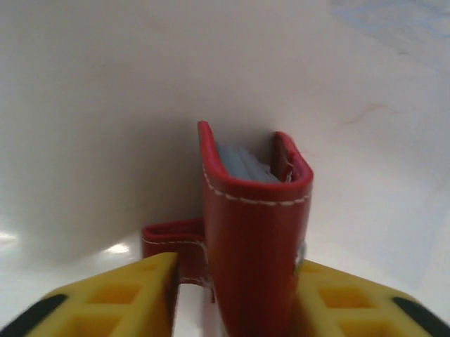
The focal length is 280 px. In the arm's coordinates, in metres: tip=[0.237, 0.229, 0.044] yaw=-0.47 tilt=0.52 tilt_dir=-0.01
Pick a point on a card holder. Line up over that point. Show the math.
Card holder: pixel (256, 232)
Spot straight below the gripper: (209, 245)
Offset right in the image ≈ -0.007 m (as if seen from straight overhead; perspective puts the point's pixel right of the landing spot)
Offset up in the image ≈ 0.027 m
Image right, in the arm's axes = (cos(yaw), sin(yaw)) = (cos(-0.47), sin(-0.47)) = (0.892, -0.453)
Image up, in the arm's axes = (-sin(yaw), cos(yaw)) = (0.453, 0.892)
Move = offset right × image right + offset up × image up = -0.007 × (0.892, -0.453) + 0.027 × (0.453, 0.892) = (0.006, 0.027) m
New position = tip + move = (0.237, 0.229) + (0.006, 0.027) = (0.243, 0.256) m
Distance to move = √(0.006² + 0.027²) = 0.028 m
Lined up to begin with (within 0.02 m)? 0.028 ≥ 0.02, so no
